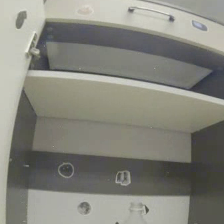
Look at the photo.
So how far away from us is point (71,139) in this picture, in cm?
Close to 62.0 centimeters.
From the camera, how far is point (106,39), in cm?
About 52.0 centimeters from the camera.
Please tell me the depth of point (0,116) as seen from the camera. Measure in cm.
Estimated at 26.6 centimeters.
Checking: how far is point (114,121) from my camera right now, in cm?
It's about 64.9 centimeters away.
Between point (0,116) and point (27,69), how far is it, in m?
Around 0.143 meters, point to point.
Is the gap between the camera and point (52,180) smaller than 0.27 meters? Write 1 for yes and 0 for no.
0
